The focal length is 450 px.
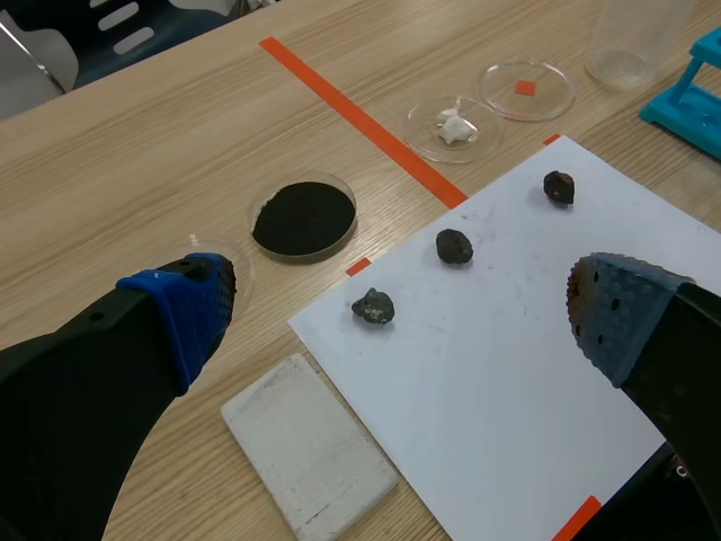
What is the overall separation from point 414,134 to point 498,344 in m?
0.216

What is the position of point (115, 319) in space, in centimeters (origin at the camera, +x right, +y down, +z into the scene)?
(-4.3, 0.7, 7.6)

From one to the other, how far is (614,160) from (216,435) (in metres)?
0.382

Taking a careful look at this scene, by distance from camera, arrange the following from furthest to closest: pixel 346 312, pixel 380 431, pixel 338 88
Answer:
pixel 338 88 > pixel 346 312 > pixel 380 431

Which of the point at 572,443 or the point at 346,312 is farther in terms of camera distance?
the point at 346,312

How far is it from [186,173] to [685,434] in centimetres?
41.1

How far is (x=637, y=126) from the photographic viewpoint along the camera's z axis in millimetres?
400

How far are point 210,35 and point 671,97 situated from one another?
1.632ft

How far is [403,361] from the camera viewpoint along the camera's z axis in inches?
11.59

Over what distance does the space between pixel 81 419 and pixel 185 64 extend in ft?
1.732

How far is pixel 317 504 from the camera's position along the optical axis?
24.0 centimetres

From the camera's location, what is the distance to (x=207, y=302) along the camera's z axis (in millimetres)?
100

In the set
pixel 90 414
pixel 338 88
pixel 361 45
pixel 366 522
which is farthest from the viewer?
pixel 361 45

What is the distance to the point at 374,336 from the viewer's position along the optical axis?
1.002 feet

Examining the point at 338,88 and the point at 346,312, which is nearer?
the point at 346,312

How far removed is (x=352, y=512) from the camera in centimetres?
23.7

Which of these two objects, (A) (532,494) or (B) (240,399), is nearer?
(A) (532,494)

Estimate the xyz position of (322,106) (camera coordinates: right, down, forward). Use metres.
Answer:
(-0.042, -0.172, 0.442)

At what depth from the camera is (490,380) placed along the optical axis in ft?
0.931

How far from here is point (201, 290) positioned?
9.7cm

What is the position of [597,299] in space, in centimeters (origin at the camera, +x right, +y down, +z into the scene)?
(5.3, 0.5, 10.0)

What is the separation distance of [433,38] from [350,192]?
0.804 ft

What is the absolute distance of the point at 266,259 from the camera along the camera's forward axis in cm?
34.6
